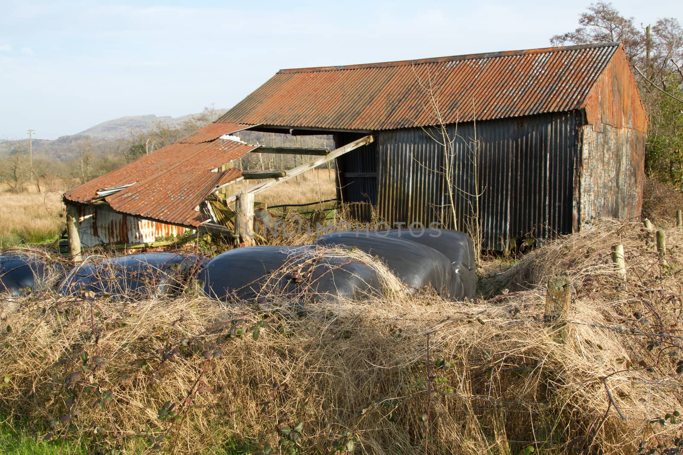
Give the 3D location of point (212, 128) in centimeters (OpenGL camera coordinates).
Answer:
(-375, 287, -1442)

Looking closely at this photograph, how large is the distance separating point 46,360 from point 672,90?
20239 mm

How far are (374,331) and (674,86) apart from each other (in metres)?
18.7

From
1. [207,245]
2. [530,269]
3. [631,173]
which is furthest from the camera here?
[631,173]

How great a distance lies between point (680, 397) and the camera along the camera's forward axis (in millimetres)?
3350

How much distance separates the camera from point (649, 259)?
249 inches

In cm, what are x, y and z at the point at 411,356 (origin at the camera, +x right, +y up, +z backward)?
(51, -94, -360)

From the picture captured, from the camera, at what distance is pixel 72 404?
3.65m

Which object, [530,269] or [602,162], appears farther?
[602,162]

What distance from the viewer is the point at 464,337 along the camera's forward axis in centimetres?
358

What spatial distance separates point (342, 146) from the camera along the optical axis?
1183 cm

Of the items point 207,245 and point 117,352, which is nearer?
point 117,352

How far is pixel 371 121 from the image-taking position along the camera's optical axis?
1207 centimetres

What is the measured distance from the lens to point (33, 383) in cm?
395

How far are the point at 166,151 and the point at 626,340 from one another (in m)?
12.0

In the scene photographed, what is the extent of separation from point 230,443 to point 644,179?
16.2 m

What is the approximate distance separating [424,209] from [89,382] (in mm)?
8860

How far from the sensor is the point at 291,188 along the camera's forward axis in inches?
1187

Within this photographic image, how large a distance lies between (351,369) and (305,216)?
978cm

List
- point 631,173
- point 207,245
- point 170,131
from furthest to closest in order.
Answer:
point 170,131 > point 631,173 > point 207,245

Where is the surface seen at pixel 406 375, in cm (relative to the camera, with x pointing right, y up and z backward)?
(47, -106, -358)

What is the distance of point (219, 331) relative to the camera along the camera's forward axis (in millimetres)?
3898

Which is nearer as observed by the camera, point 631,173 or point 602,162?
point 602,162
